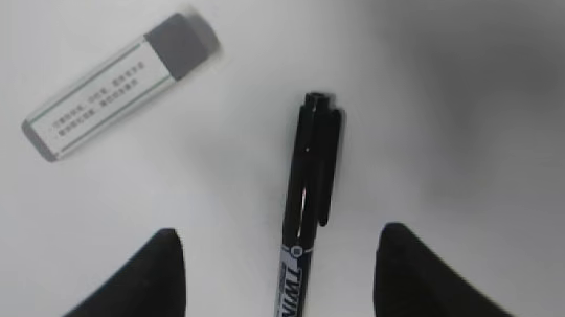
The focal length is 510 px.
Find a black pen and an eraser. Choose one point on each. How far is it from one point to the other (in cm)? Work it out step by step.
Black pen: pixel (317, 139), depth ≈ 15.4 cm
Eraser: pixel (156, 61), depth ≈ 14.8 cm
Offset across the image ≈ 5.2 cm
Depth offset = 15.4 − 14.8 = 0.6 cm
Total distance = √(offset across the image² + depth offset²) = √(5.2² + 0.6²) = 5.2 cm
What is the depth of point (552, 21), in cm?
15.2
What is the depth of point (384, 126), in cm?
16.1
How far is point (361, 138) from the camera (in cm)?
16.2
